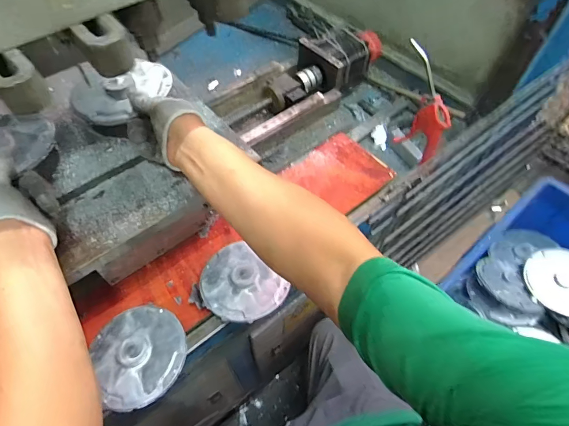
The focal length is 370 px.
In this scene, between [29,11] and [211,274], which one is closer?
[29,11]

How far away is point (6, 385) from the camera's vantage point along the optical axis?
0.949 ft

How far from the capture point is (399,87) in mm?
896

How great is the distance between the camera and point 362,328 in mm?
317

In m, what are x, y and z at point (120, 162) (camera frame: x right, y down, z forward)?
(-0.226, -0.070, 0.497)

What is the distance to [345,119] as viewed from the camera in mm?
803

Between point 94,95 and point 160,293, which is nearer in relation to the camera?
point 94,95

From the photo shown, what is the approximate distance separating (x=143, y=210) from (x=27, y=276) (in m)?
0.16

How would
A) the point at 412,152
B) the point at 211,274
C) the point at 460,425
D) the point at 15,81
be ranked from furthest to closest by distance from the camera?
the point at 412,152, the point at 211,274, the point at 460,425, the point at 15,81

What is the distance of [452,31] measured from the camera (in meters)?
0.79

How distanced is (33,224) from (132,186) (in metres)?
0.14

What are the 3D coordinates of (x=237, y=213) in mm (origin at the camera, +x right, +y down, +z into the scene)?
(-52, 1, 401)

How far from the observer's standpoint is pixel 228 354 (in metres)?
0.67

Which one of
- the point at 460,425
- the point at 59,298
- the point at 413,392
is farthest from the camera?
the point at 59,298

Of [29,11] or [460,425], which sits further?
[460,425]

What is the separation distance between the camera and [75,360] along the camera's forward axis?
12.98 inches

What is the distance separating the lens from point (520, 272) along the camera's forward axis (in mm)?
821

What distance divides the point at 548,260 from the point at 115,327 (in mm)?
853

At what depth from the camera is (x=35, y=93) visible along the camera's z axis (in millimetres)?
221

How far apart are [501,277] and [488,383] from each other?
2.191 feet

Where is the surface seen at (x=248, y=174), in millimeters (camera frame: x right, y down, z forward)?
(-39, -41, 397)

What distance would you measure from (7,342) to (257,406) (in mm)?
1072

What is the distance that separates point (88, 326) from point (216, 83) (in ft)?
2.08
